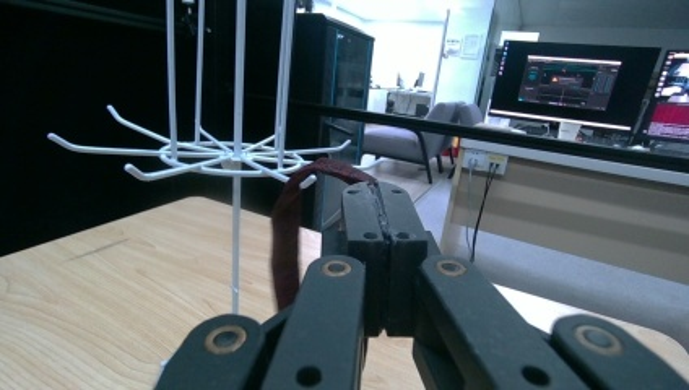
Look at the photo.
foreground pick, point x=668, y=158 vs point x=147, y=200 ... Point x=668, y=158
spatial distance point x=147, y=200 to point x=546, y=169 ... 150 cm
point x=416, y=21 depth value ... 434 cm
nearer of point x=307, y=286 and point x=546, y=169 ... Point x=307, y=286
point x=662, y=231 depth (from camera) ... 127 cm
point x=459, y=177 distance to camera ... 151 cm
